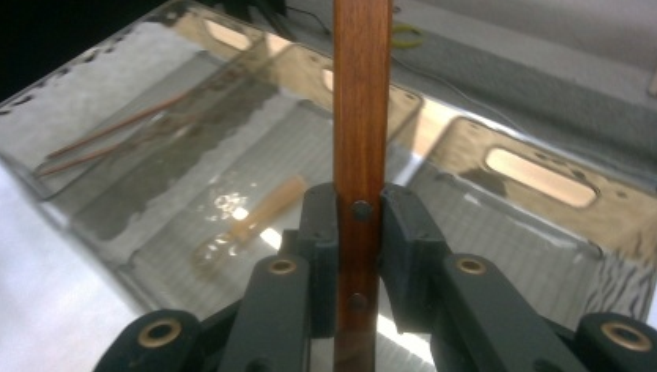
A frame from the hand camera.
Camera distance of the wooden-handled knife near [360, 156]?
About 0.086 metres
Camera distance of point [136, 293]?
About 0.294 metres
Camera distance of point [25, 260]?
About 0.319 metres
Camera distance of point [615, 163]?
About 1.137 metres
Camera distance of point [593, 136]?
About 1.202 metres
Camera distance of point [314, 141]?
About 0.374 metres
